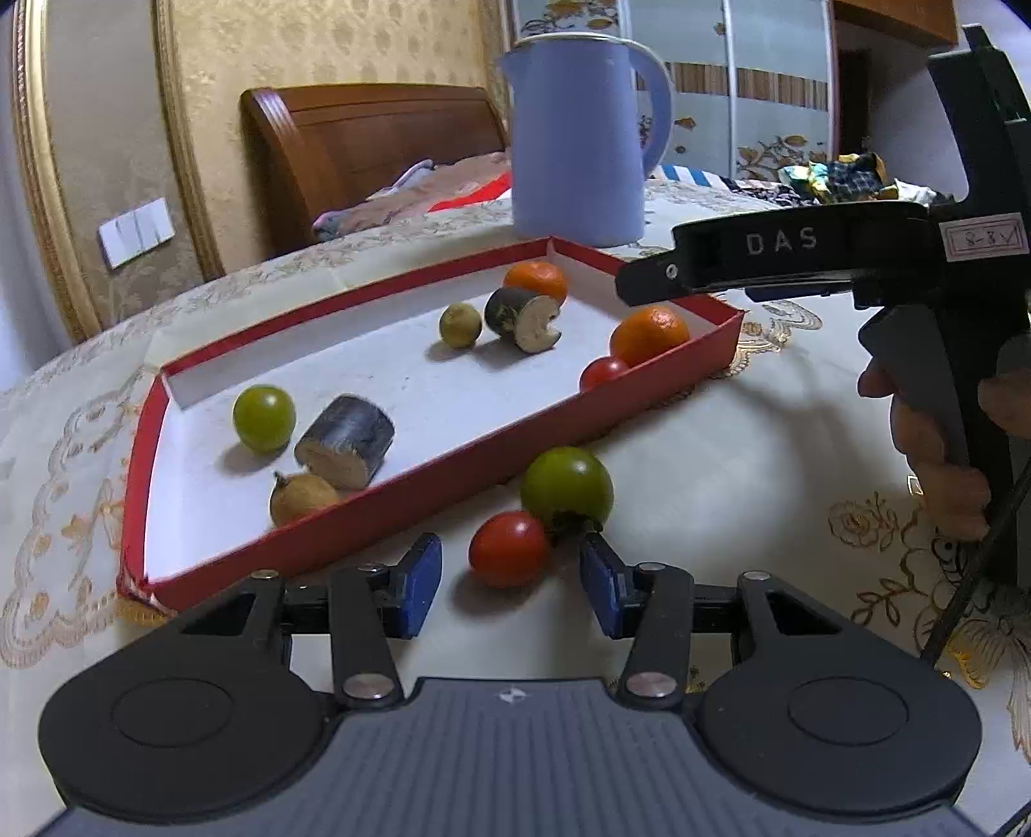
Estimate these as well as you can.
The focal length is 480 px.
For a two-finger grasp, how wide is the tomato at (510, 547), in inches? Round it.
It measures about 1 inch.

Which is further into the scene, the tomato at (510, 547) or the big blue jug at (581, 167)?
The big blue jug is further.

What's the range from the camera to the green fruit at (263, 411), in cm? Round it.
I'd estimate 22 centimetres.

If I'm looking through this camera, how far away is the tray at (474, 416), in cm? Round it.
Close to 24 centimetres.

